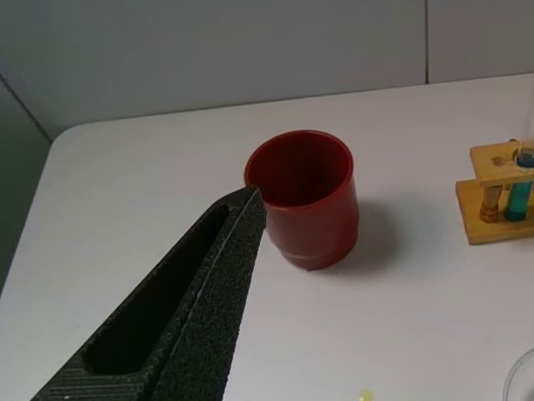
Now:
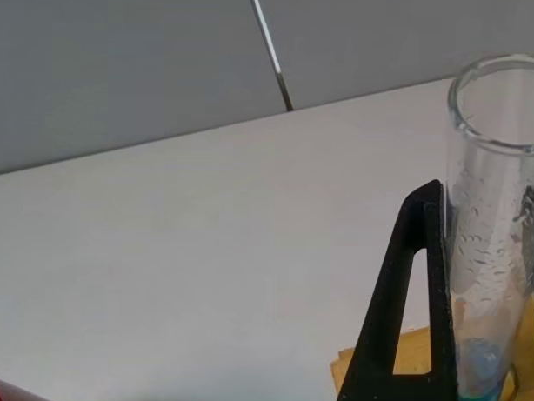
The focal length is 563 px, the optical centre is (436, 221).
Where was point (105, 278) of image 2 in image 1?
hidden
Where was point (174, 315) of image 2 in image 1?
[368, 158]
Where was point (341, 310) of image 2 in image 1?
[454, 164]
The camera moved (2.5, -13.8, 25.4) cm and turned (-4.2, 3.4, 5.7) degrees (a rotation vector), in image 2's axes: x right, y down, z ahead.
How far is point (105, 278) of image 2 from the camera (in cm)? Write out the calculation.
Same point in image 1: hidden, so can't triangulate
Estimated depth ≈ 28.6 cm
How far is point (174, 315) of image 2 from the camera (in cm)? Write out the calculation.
Same point in image 1: (368, 158)
Lens distortion: small
Without the rotation = (368, 158) rotated by (4.2, -3.4, -5.7) degrees = (325, 124)
Disparity in y = 124 - 315 = -191 px
Pixels from centre = 124 - 221 = -97 px
Depth = (focal length × move down - pixels from centre × move ahead) / disparity = (563 × (-13.8) - (-97) × 25.4) / (-191) = (-7769.4 - (-2463.8)) / (-191) = -5305.6 / (-191) = 27.8 cm
